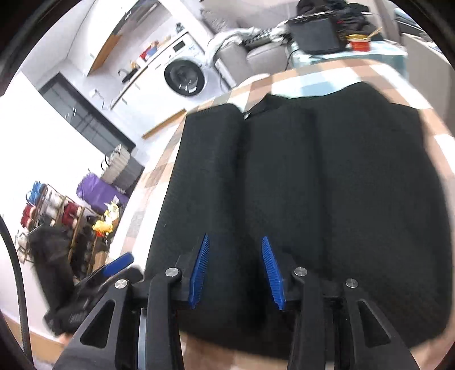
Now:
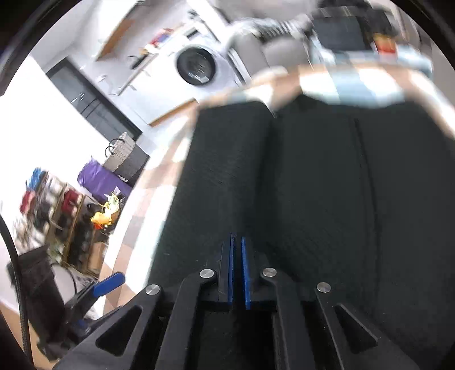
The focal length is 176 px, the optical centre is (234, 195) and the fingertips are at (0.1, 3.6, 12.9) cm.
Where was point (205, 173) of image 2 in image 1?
[190, 172]
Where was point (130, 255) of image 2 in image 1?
[134, 243]
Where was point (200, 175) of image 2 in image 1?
[187, 174]
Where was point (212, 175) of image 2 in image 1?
[196, 173]
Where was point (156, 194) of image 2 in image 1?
[154, 191]
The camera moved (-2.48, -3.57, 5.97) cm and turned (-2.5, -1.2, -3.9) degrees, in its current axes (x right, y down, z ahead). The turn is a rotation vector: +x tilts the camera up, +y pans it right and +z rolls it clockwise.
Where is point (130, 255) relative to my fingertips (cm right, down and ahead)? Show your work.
In image 1: (134, 243)
Lens distortion: too large to triangulate
Depth ~ 26.8 cm
Right of the camera ~ -19.0 cm
Down from the camera ~ 11.0 cm
From the fingertips = (right, down, depth) - fingertips = (-19.0, 11.0, 26.8) - (0.1, 3.6, 12.9) = (-19.1, 7.4, 13.9) cm
Between the fingers? no
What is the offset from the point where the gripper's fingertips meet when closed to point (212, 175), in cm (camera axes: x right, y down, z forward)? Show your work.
In image 1: (196, 173)
Lens distortion: too large to triangulate
Depth ~ 17.7 cm
Right of the camera = (x - centre x) * depth / focal length = (212 - 234) * 17.7 / 176 = -2.2 cm
Down from the camera = (y - centre y) * depth / focal length = (175 - 195) * 17.7 / 176 = -2.0 cm
From the fingertips = (right, down, depth) - fingertips = (-2.2, -2.0, 17.7) - (0.1, 3.6, 12.9) = (-2.3, -5.6, 4.8) cm
Between the fingers? no
